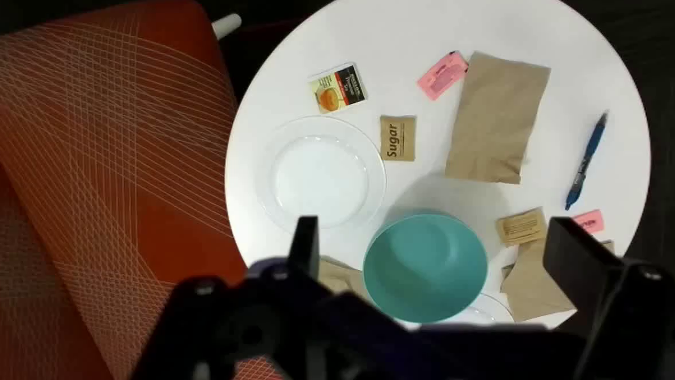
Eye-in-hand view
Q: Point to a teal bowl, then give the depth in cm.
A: column 426, row 269, 63 centimetres
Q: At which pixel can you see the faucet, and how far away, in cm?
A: I can't tell, because I don't see any faucet.
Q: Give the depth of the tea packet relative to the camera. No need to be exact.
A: 55 centimetres
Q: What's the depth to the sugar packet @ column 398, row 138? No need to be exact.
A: 57 centimetres
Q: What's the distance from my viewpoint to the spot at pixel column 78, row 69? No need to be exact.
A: 83 centimetres
